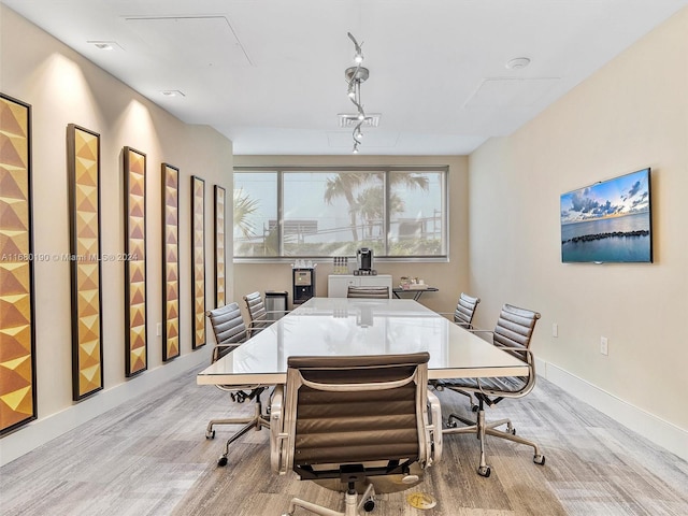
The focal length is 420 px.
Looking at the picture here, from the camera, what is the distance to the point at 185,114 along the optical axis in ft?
13.3

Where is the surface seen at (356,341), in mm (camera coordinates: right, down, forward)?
(62, 420, 2096)

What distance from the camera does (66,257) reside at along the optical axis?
270cm

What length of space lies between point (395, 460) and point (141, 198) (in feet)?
9.90

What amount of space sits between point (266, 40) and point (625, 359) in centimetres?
319

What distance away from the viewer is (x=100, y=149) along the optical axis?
303 centimetres

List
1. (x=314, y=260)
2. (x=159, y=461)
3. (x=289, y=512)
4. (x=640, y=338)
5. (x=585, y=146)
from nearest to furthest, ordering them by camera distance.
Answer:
1. (x=289, y=512)
2. (x=159, y=461)
3. (x=640, y=338)
4. (x=585, y=146)
5. (x=314, y=260)

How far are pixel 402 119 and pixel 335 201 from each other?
2475 millimetres

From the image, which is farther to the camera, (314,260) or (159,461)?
(314,260)

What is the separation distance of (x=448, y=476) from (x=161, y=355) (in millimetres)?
2816

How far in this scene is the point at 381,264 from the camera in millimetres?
6477

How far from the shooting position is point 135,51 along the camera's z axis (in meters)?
2.75

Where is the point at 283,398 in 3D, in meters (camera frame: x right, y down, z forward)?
(-0.21, 0.49, 1.44)

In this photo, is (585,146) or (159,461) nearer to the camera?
(159,461)

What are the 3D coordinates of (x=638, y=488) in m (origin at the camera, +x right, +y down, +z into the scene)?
(1.42, 1.12, 2.01)

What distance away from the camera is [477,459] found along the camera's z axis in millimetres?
2330

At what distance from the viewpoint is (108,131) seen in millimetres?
3131

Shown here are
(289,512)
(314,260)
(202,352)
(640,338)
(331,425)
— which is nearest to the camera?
(331,425)

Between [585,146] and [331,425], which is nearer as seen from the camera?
[331,425]

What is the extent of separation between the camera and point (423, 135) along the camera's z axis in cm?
525

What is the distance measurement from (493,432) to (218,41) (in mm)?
2873

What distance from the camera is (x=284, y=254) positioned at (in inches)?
255

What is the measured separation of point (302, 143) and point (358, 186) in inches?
49.1
